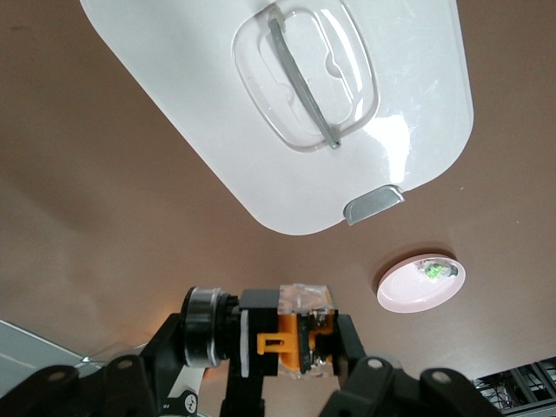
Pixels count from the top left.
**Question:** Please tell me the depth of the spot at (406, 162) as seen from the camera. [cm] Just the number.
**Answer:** 33.1

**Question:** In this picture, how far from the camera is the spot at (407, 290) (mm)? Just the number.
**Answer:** 728

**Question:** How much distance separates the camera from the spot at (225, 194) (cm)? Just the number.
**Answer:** 53.2

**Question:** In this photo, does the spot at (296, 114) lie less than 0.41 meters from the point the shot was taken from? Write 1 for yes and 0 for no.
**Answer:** 1

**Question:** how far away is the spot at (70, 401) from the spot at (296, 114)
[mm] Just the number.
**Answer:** 251

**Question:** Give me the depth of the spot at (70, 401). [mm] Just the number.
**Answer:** 100

